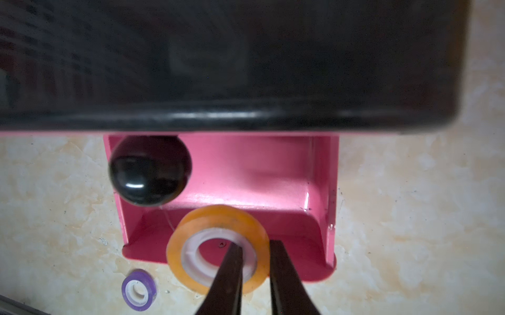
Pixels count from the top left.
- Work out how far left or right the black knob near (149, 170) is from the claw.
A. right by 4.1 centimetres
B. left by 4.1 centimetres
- B. left by 4.1 centimetres
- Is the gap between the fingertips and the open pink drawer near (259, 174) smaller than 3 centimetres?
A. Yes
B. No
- B. No
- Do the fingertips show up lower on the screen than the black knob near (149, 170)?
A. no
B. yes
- B. yes
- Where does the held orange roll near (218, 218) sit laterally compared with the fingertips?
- left by 1.8 centimetres
